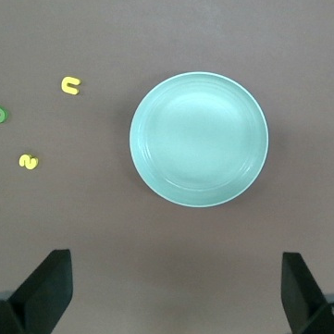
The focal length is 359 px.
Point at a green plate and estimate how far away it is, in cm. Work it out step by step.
Location: (199, 139)
Endpoints: (130, 140), (268, 140)
Size in pixels = 268 - 130 = 138 px
True size ~ 19.9 cm
Distance = focal length * true size / size in pixels = 359 * 19.9 / 138 = 51.8 cm
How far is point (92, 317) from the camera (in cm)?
59.3
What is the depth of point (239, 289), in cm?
58.2
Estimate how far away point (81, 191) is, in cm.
55.3
